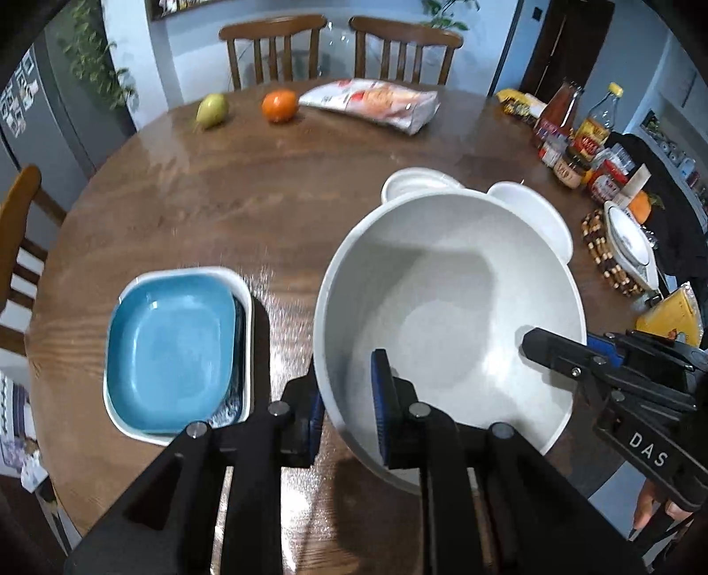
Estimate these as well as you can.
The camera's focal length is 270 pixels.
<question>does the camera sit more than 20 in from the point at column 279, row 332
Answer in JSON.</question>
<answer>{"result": false}</answer>
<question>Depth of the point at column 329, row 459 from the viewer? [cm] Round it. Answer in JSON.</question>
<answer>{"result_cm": 17}</answer>
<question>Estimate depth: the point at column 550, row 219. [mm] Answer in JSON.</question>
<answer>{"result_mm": 254}</answer>
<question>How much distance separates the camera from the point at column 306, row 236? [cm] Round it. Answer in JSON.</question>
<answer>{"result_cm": 26}</answer>
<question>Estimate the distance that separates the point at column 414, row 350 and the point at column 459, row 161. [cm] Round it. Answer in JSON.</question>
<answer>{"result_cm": 33}</answer>
